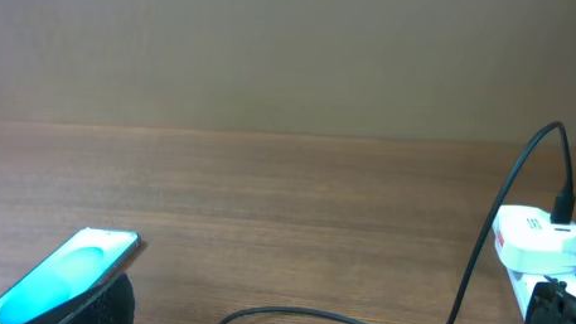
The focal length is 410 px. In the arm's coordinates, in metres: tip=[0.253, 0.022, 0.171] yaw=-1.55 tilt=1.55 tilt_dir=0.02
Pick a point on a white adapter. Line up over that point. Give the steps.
White adapter: pixel (543, 247)
Spot straight below the gripper: below the image
Error right in the image: about 0.169 m
Error up in the image: about 0.187 m
Image right, in the arm's axes = (cos(yaw), sin(yaw)) = (cos(-1.55), sin(-1.55)) = (0.021, -1.000)
Image up, in the arm's axes = (-sin(yaw), cos(yaw)) = (1.000, 0.021)
Move = error right * image right + error up * image up = 0.169 * (0.021, -1.000) + 0.187 * (1.000, 0.021) = (0.191, -0.165) m
New position = tip + move = (0.253, 0.022) + (0.191, -0.165) = (0.444, -0.143) m
Length of the move = sqrt(0.191^2 + (-0.165)^2) = 0.252 m
Lined up before moving (within 0.02 m)? 0.252 >= 0.02, so no
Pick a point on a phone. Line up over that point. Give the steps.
Phone: pixel (87, 257)
Spot straight below the gripper: below the image
Error right in the image: about -0.223 m
Error up in the image: about 0.223 m
Image right, in the arm's axes = (cos(yaw), sin(yaw)) = (cos(-1.55), sin(-1.55)) = (0.021, -1.000)
Image up, in the arm's axes = (-sin(yaw), cos(yaw)) = (1.000, 0.021)
Move = error right * image right + error up * image up = -0.223 * (0.021, -1.000) + 0.223 * (1.000, 0.021) = (0.218, 0.228) m
New position = tip + move = (0.253, 0.022) + (0.218, 0.228) = (0.471, 0.250) m
Length of the move = sqrt(0.218^2 + 0.228^2) = 0.315 m
Lined up before moving (within 0.02 m)? 0.315 >= 0.02, so no
